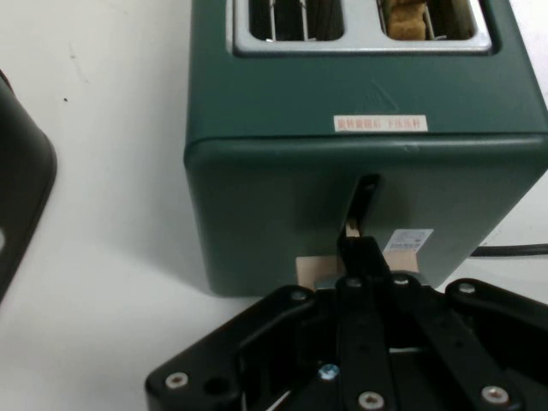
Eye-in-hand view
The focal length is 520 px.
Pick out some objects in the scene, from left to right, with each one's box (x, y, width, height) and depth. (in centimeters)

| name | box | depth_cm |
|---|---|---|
| black plastic object | [0, 72, 57, 228] | 29.6 |
| black plastic object | [146, 237, 402, 174] | 11.4 |
| green toaster | [184, 0, 364, 295] | 17.2 |
| brown bread slice | [385, 0, 41, 41] | 20.4 |

